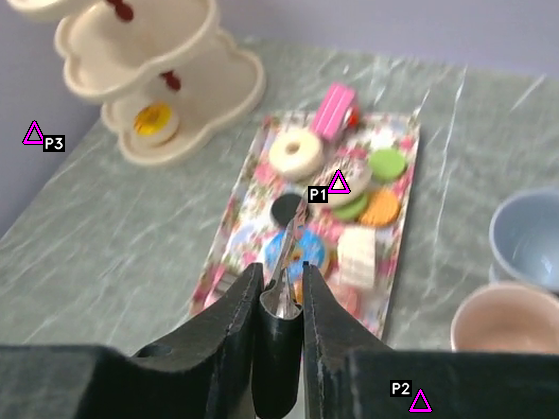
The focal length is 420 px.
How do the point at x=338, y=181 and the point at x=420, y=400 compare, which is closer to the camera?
point at x=420, y=400
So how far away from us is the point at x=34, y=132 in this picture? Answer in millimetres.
684
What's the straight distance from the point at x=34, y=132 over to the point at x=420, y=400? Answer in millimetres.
781
